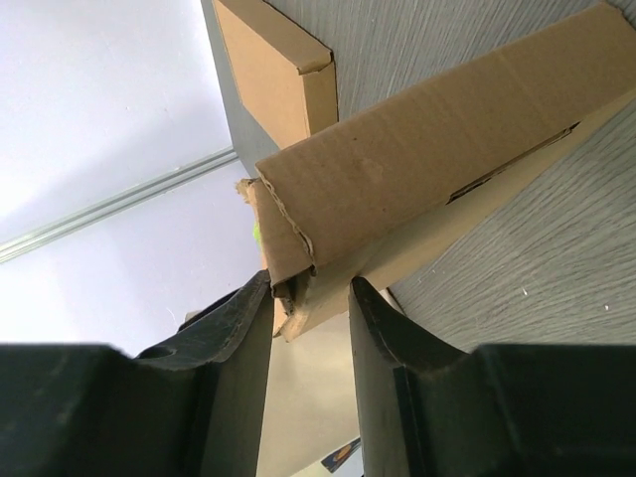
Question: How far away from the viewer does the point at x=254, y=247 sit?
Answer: 36.0 in.

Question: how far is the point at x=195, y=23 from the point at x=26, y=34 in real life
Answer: 9.3 in.

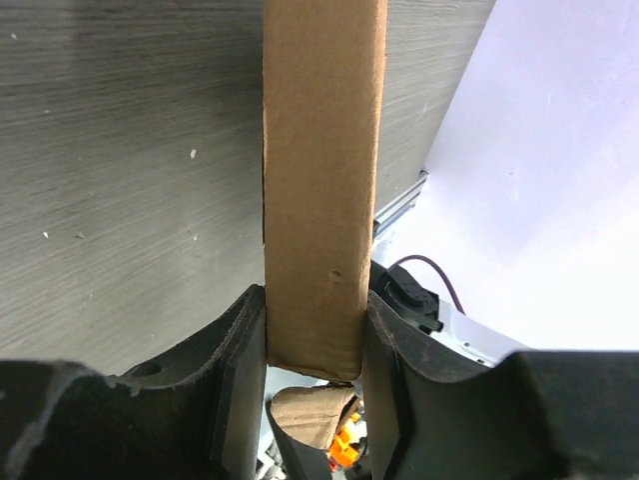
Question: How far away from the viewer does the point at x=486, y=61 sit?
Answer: 23.4 in.

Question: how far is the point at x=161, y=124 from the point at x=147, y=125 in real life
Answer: 0.3 in.

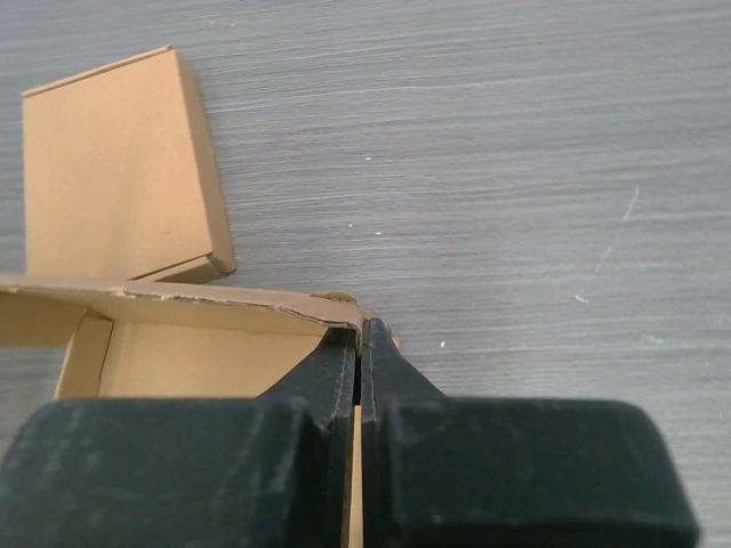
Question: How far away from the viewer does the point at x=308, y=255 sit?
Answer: 12.7 in.

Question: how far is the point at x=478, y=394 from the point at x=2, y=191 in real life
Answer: 16.3 in.

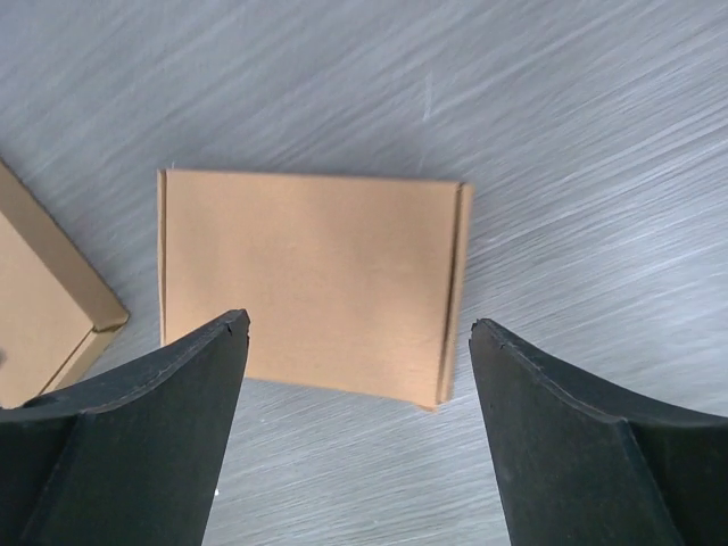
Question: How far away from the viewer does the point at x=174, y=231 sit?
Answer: 11.6 in.

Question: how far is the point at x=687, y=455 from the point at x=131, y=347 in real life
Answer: 15.3 in.

